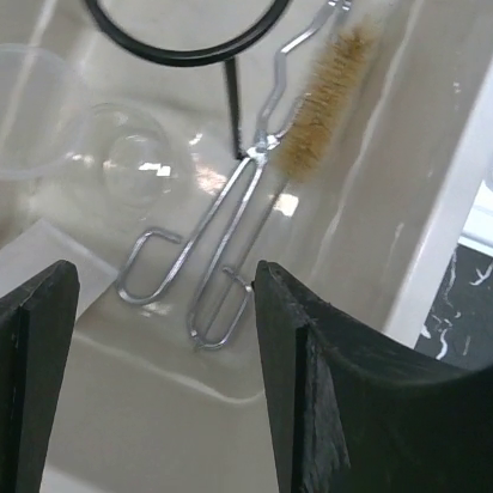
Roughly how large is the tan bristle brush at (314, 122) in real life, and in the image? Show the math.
True size ≈ 9.7 cm
Edge pixels: (287, 178), (362, 23)
Size in pixels = √((362 − 287)² + (178 − 23)²) = 172 px
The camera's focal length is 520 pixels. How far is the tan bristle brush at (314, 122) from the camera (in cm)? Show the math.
Distance = focal length × true size ÷ size in pixels = 520 × 9.7 ÷ 172 = 29.3 cm
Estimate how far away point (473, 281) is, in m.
0.297
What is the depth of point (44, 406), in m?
0.115
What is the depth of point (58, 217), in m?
0.315
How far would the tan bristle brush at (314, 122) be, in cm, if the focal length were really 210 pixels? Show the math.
Distance = focal length × true size ÷ size in pixels = 210 × 9.7 ÷ 172 = 11.8 cm
